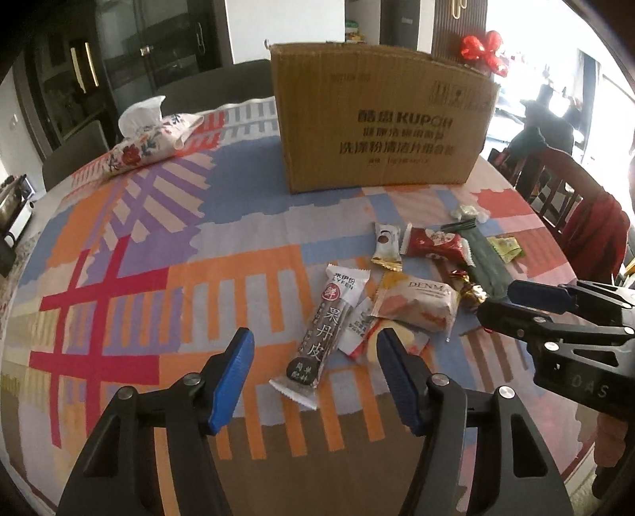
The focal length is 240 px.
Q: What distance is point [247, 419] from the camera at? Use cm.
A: Around 13.3 cm.
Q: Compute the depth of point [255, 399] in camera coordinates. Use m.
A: Roughly 0.141 m from the viewpoint.
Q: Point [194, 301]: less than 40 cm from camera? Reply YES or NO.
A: YES
